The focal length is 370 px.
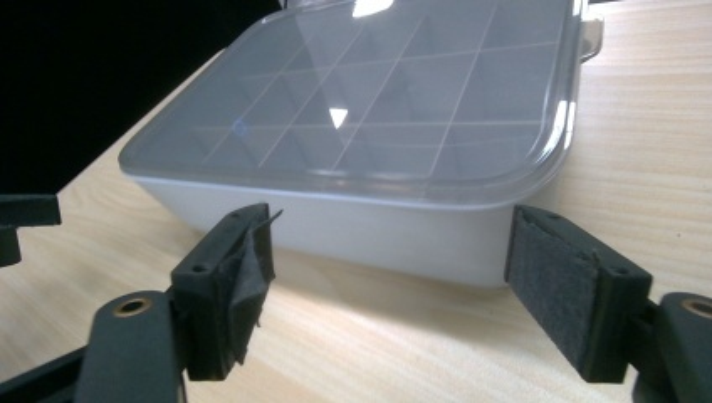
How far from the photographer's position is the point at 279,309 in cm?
24.4

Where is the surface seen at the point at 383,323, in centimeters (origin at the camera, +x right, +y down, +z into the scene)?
(1.7, 7.2, 21.5)

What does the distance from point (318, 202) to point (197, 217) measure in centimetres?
13.9

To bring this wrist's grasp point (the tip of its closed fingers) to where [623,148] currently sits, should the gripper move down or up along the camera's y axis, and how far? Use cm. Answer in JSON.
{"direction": "up", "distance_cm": 4.1}

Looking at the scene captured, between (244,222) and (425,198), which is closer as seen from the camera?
(244,222)

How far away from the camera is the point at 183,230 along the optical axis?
0.333m

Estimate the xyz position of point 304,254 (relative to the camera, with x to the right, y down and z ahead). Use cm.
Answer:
(-3.7, 3.9, 26.8)

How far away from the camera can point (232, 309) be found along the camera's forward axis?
0.236ft

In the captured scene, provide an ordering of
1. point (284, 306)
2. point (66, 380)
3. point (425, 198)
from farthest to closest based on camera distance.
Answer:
point (284, 306)
point (425, 198)
point (66, 380)

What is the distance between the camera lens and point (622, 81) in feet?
0.894

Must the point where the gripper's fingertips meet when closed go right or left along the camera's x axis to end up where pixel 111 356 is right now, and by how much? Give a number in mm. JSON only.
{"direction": "left", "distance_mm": 45}

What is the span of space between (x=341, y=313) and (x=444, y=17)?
0.241 m

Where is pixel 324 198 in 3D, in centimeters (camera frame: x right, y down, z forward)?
(-1.6, -0.1, 19.3)

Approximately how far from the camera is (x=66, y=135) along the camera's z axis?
76.5cm

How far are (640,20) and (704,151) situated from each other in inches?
6.25

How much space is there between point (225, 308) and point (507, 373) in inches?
6.27

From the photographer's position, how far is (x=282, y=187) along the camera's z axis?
8.01 inches

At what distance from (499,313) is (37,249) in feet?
1.552

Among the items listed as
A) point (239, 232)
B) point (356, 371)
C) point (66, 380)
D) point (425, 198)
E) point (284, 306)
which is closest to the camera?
point (66, 380)

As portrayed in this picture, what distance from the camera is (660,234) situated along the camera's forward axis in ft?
0.638

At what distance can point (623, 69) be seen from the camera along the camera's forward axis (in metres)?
0.279

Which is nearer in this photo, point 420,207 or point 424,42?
point 420,207

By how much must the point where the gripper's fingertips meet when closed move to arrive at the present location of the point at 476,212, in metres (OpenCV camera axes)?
(0.042, -0.002, 0.043)

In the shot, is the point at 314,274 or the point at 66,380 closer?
the point at 66,380

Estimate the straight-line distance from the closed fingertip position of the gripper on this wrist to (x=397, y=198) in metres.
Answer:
0.056

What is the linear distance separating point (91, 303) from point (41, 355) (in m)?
0.048

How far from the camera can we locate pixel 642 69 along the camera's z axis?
27.3 centimetres
